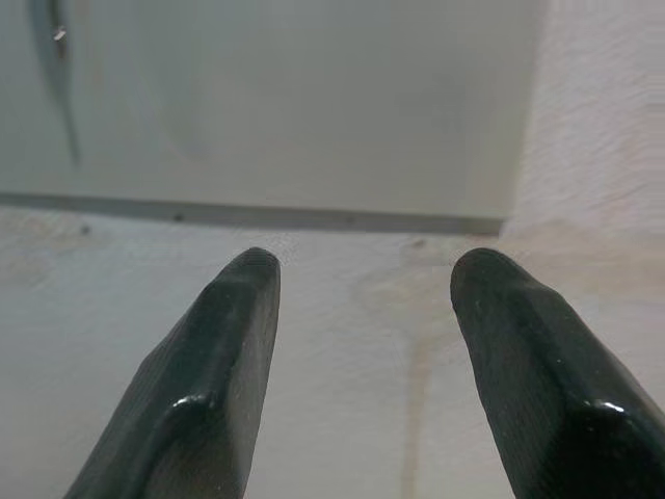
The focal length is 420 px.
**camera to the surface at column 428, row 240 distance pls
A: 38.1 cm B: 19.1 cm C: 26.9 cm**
B

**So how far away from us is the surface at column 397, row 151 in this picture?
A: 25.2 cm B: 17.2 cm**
B

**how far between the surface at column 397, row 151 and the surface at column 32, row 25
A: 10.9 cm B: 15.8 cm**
B

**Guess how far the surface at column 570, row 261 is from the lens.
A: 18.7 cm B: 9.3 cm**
A

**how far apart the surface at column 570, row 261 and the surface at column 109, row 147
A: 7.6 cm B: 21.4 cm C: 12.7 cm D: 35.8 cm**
B

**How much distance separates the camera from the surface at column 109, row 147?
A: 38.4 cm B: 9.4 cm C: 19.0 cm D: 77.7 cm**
C

